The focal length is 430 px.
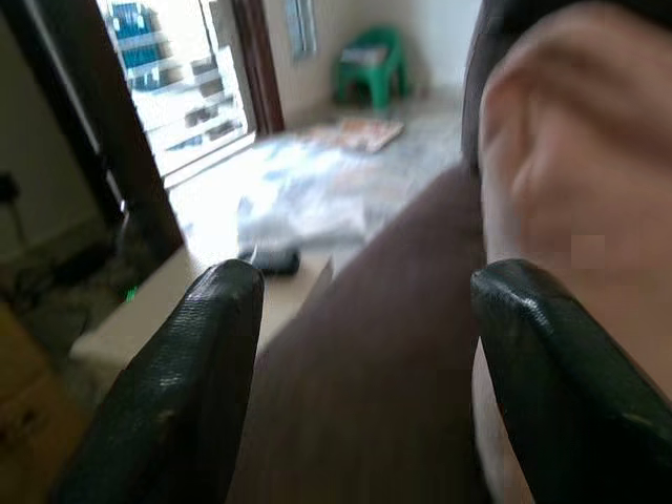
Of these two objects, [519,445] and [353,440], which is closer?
[519,445]

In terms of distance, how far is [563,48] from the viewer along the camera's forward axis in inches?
7.38

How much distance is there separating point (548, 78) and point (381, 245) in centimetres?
28.4

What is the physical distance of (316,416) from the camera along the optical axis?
0.278 meters

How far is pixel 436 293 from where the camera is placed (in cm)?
37.9

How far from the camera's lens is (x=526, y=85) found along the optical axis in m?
0.204

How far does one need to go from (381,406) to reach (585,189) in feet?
0.605

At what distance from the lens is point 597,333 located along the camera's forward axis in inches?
2.63

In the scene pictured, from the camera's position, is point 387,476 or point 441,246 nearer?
point 387,476

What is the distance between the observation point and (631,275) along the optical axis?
0.565 ft

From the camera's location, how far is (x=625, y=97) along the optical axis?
0.177 meters

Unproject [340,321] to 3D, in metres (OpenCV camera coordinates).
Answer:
(0.000, 0.061, 0.354)

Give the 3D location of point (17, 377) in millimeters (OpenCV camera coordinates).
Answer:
(-623, 250, 813)

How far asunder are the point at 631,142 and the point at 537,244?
2.19 inches

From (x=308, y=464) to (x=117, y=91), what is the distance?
0.861 metres

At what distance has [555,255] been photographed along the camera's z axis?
0.621ft

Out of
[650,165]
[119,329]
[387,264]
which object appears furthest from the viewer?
[119,329]

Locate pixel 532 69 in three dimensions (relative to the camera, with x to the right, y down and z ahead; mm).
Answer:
(90, -84, 199)

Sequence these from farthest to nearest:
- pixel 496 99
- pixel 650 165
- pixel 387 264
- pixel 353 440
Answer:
pixel 387 264
pixel 353 440
pixel 496 99
pixel 650 165

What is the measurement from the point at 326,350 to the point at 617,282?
20.7 centimetres

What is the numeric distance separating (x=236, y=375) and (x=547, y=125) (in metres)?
0.181

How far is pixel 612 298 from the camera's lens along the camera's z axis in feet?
0.575

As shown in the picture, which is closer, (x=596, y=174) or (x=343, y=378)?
(x=596, y=174)
